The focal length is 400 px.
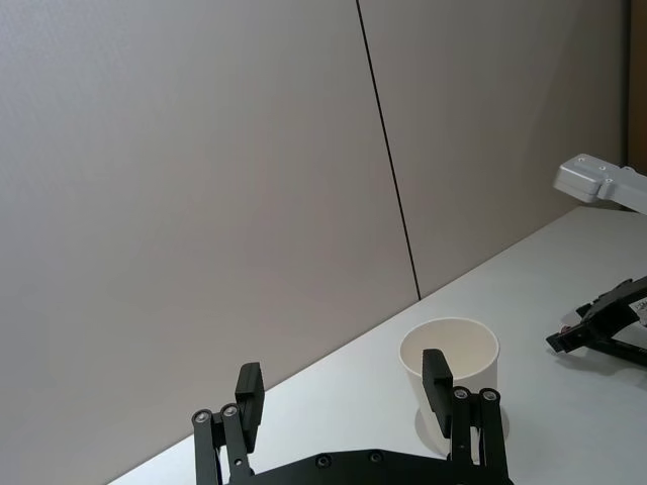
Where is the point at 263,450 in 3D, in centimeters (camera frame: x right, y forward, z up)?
(-6.9, 46.4, -24.2)

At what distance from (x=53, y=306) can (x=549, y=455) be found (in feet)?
1.74

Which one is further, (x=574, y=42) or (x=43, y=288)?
(x=574, y=42)

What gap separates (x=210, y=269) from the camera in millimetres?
497

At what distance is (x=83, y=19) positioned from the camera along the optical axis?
0.38 meters

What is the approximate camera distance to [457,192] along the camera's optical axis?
683 millimetres

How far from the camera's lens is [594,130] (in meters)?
0.85

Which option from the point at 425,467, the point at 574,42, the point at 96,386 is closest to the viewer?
the point at 425,467

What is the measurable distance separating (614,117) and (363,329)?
0.75 m

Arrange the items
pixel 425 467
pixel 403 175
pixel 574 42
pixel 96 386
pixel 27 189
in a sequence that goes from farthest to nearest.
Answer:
pixel 574 42, pixel 403 175, pixel 96 386, pixel 27 189, pixel 425 467

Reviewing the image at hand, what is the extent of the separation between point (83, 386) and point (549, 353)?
572mm

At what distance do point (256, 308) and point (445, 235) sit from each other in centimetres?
35.3

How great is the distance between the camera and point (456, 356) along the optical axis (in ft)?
1.32

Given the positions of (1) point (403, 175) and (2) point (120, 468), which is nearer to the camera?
(2) point (120, 468)

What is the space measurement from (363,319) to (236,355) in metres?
0.21

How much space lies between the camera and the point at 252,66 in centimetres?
46.6

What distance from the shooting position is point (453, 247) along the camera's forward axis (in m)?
0.71

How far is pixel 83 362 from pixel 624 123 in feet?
3.72

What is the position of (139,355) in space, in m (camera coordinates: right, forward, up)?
(-0.221, 0.477, -0.134)

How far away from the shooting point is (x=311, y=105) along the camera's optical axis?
515 millimetres

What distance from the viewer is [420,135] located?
0.61 metres

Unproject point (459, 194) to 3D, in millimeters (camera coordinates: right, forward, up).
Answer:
(237, 687, 86)
